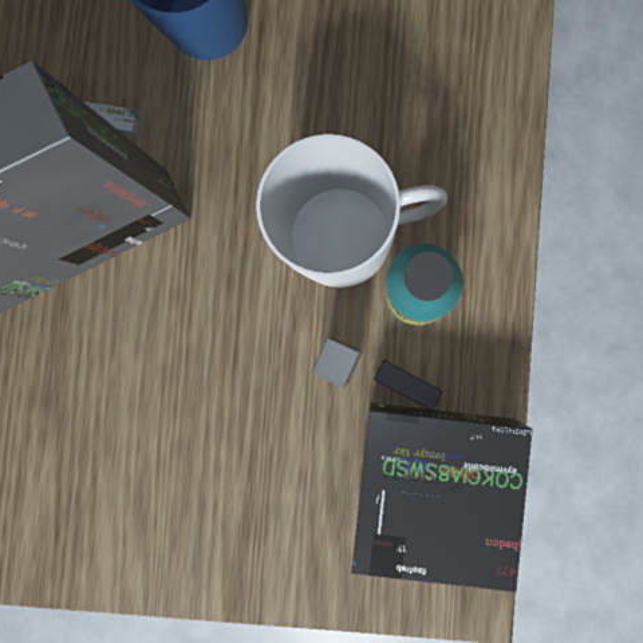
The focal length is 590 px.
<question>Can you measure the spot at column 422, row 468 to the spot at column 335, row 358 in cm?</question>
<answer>10.1</answer>
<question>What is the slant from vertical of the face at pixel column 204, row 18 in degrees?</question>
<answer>3</answer>
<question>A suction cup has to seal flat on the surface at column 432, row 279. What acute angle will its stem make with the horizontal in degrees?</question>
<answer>90</answer>
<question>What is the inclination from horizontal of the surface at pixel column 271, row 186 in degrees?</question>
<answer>89</answer>
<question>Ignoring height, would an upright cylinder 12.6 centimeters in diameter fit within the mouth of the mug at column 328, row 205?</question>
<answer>no</answer>
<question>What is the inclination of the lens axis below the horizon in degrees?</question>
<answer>84</answer>
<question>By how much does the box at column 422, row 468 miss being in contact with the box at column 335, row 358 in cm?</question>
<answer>2.4</answer>
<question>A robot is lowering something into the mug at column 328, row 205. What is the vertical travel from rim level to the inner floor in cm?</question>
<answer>10.8</answer>
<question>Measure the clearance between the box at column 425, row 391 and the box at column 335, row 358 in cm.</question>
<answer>1.7</answer>
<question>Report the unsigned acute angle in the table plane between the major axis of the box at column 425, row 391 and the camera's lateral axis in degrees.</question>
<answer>28</answer>
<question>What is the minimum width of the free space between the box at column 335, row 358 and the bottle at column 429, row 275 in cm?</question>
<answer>3.9</answer>
